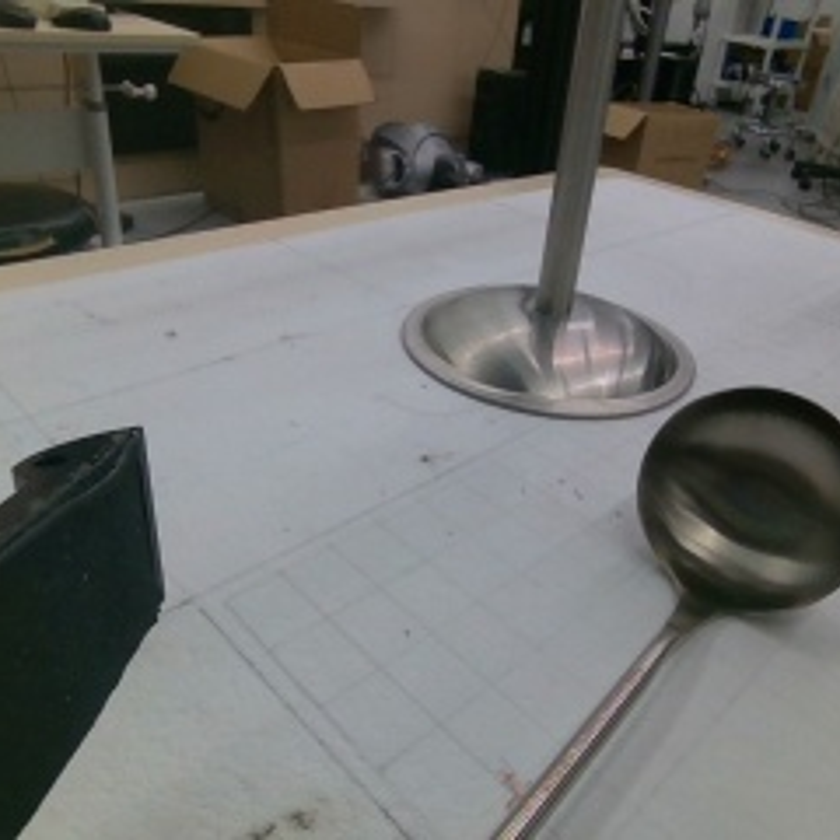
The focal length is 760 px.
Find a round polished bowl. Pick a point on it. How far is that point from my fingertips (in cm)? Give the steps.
Where the fingertips would meet: pixel (509, 470), depth ~ 11.4 cm
Round polished bowl: pixel (589, 365), depth ~ 36.3 cm
Ahead = object depth - fingertip depth = 36.3 - 11.4 = 24.9 cm
Right of the fingertips ~ 5.9 cm
Down from the fingertips ~ -3.3 cm
Straight-line distance = sqrt(ahead**2 + right**2 + down**2) = sqrt(24.9**2 + 5.9**2 + (-3.3)**2) = 25.8 cm
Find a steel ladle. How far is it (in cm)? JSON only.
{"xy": [757, 495], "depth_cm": 23.3}
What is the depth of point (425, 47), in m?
3.012
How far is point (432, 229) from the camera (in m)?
0.547
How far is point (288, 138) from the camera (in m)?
2.221
